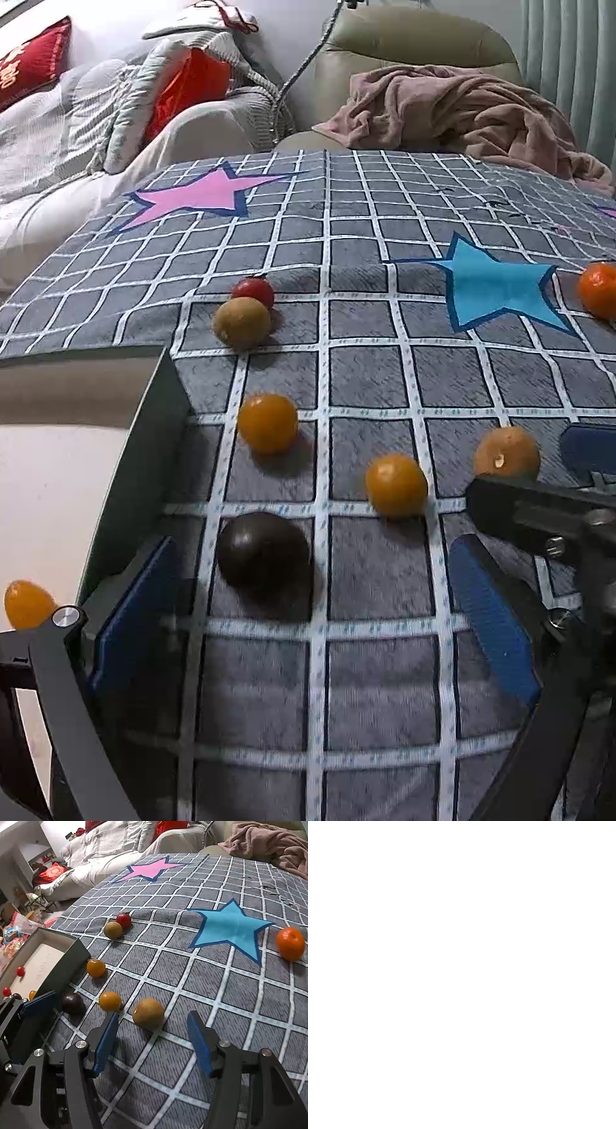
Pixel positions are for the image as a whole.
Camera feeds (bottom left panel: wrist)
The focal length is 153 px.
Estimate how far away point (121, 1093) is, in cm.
10.2
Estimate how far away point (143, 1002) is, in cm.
12.2
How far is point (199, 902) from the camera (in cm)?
21.2
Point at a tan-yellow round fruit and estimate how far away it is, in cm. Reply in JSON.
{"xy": [148, 1012], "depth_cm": 11.7}
